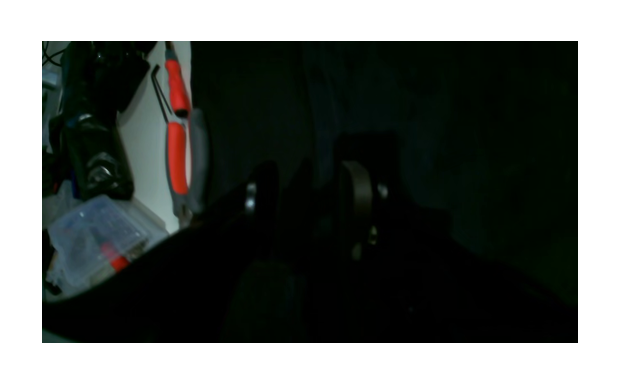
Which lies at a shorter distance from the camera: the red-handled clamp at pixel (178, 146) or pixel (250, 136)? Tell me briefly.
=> The closer one is pixel (250, 136).
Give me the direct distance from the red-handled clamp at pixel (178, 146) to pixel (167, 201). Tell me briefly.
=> It's about 6.7 cm.
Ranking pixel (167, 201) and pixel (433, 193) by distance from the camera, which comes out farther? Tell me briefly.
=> Pixel (167, 201) is further.
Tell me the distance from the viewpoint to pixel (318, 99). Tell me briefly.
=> Depth: 16.8 cm.
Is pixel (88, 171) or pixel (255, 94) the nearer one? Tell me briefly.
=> Pixel (255, 94) is closer to the camera.
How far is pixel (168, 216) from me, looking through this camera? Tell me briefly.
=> Looks like 26.1 cm.
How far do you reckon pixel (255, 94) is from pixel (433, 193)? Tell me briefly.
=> Straight line: 16.6 cm.
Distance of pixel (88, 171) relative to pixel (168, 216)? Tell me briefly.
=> It comes to 14.4 cm.
